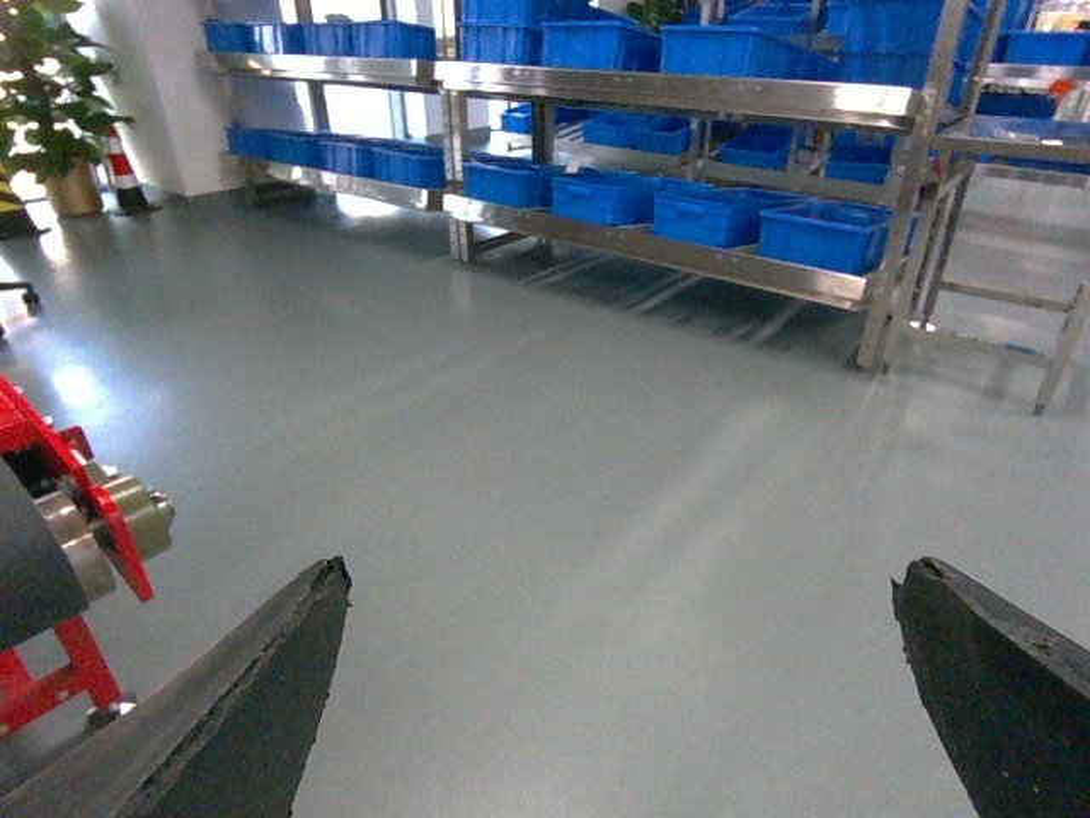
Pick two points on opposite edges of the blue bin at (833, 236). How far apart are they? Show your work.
Physical span ≈ 40.9 cm
Endpoints: (762, 227), (885, 243)
Apparent span = √((885 − 762)² + (243 − 227)²) = 124 px
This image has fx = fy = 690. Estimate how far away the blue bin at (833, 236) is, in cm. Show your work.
Depth = focal length × physical span / apparent span = 690 × 40.9 / 124 = 227.6 cm
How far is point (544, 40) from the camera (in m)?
2.58
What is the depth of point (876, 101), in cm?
191.9
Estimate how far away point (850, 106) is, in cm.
196.2
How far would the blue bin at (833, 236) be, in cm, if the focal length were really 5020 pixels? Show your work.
Depth = focal length × physical span / apparent span = 5020 × 40.9 / 124 = 1655.8 cm
